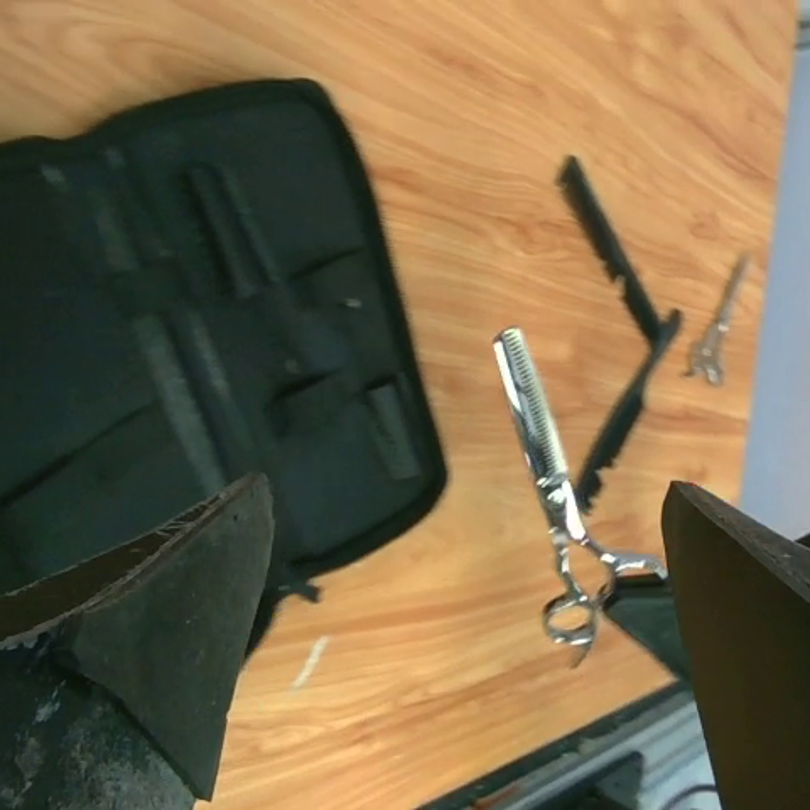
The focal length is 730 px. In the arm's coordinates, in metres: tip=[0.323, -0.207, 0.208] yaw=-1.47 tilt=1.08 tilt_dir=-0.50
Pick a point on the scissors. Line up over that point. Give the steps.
Scissors: at (542, 451)
Going straight down, the gripper lands at: (114, 427)
Offset right in the picture ≈ 0.099 m
Offset up in the picture ≈ -0.005 m
Picture right, in the arm's axes = (cos(yaw), sin(yaw)) = (cos(-1.47), sin(-1.47)) = (0.101, -0.995)
Picture up, in the arm's axes = (-sin(yaw), cos(yaw)) = (0.995, 0.101)
Move = offset right · picture right + offset up · picture up = 0.099 · (0.101, -0.995) + (-0.005) · (0.995, 0.101) = (0.005, -0.099) m
Target = tip + move = (0.323, -0.207) + (0.005, -0.099) = (0.328, -0.306) m
Length of the move = √(0.005² + (-0.099)²) = 0.099 m
Lined up before moving (within 0.02 m)? 0.099 ≥ 0.02, so no
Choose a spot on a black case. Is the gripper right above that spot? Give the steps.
Black case: at (95, 307)
Going straight down, the gripper lands at: (114, 427)
Offset right in the picture ≈ -0.006 m
Offset up in the picture ≈ 0.044 m
Picture right, in the arm's axes = (cos(yaw), sin(yaw)) = (cos(-1.47), sin(-1.47)) = (0.101, -0.995)
Picture up, in the arm's axes = (-sin(yaw), cos(yaw)) = (0.995, 0.101)
Move = offset right · picture right + offset up · picture up = -0.006 · (0.101, -0.995) + 0.044 · (0.995, 0.101) = (0.043, 0.010) m
Target = tip + move = (0.323, -0.207) + (0.043, 0.010) = (0.366, -0.197) m
Length of the move = √(0.043² + 0.010²) = 0.044 m
Lined up (within 0.02 m)? 0.044 ≥ 0.02, so no
